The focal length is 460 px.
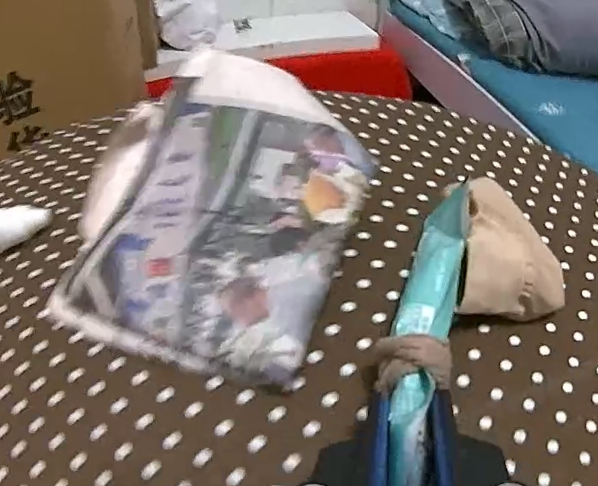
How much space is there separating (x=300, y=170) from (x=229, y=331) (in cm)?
6.8

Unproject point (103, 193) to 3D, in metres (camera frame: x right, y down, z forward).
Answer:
(-0.086, -0.023, 0.186)

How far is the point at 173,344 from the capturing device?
0.462ft

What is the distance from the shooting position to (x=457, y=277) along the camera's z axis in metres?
0.136

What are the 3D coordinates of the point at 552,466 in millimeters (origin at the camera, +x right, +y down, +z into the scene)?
(73, 67, 109)

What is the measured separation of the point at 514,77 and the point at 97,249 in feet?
3.546

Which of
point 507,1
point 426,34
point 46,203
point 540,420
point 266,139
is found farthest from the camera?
point 426,34

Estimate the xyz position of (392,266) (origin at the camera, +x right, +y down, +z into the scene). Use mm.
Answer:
(35, 9, 171)

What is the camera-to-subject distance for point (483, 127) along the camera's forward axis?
9.60 inches

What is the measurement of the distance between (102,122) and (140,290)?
16.4 cm

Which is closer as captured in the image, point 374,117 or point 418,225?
point 418,225

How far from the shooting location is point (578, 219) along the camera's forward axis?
0.616ft

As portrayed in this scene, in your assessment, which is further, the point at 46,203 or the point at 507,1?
the point at 507,1

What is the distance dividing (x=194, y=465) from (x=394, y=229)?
119 mm

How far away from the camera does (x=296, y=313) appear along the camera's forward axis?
144 mm

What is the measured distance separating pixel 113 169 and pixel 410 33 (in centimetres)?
133.3

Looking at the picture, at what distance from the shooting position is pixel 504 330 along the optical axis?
146 mm

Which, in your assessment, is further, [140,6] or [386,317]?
[140,6]

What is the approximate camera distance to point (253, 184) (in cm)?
17.5

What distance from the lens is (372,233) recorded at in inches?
7.25

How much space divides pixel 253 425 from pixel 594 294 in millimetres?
139

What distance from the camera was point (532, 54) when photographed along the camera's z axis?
3.137 feet

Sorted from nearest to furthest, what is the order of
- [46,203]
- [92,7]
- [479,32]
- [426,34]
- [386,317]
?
[386,317] → [46,203] → [92,7] → [479,32] → [426,34]
